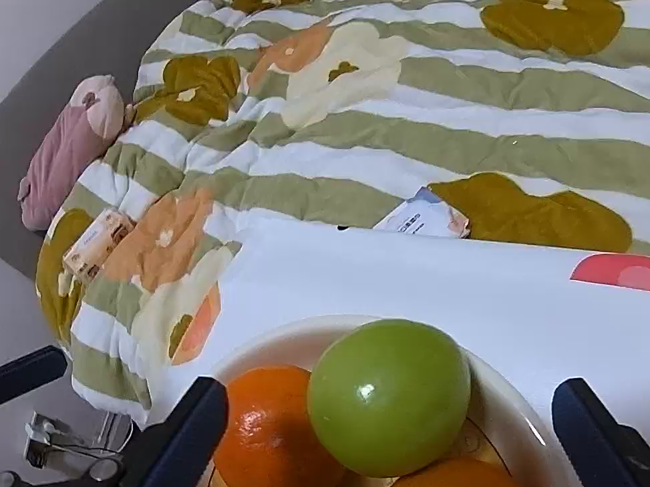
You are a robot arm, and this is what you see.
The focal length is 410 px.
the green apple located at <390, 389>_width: 52 mm
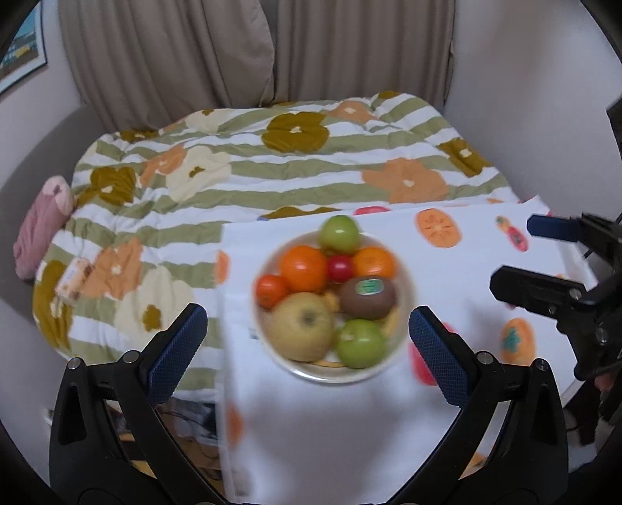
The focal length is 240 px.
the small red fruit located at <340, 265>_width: 29 mm
